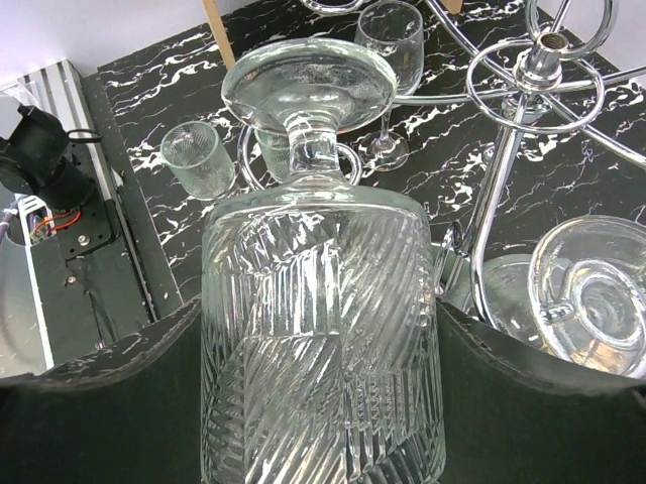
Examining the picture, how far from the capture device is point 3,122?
0.415 meters

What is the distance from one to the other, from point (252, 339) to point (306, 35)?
0.695m

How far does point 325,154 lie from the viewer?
116mm

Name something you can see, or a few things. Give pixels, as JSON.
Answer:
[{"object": "ribbed wine glass", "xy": [199, 161]}, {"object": "thin post", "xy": [492, 190]}]

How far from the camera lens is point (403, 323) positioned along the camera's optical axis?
0.093 meters

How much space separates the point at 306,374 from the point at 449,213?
45.6cm

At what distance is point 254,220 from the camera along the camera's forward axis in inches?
3.86

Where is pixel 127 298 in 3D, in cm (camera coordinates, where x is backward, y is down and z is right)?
(-49.4, 6.6, -25.0)

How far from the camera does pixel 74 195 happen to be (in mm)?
528

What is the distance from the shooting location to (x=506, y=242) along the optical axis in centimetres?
48.2

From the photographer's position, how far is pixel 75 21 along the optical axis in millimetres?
662

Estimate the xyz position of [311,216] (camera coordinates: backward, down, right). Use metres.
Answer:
(-0.095, -0.007, -0.004)

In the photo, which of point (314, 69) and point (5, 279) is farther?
point (5, 279)

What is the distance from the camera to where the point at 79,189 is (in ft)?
1.744

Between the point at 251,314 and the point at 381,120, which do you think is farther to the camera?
the point at 381,120

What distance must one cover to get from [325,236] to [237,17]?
0.762 metres

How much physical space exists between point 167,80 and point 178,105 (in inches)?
2.58

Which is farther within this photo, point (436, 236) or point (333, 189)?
point (436, 236)
